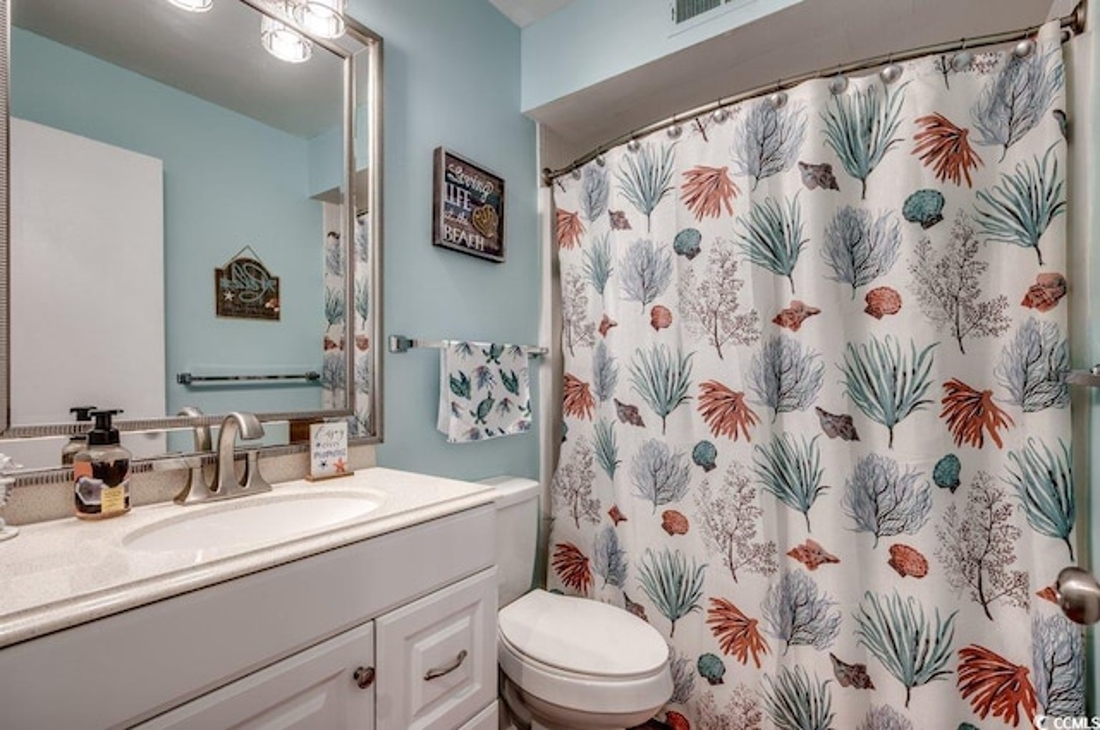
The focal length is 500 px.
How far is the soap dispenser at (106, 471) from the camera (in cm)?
84.3
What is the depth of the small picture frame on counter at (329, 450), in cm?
119.1
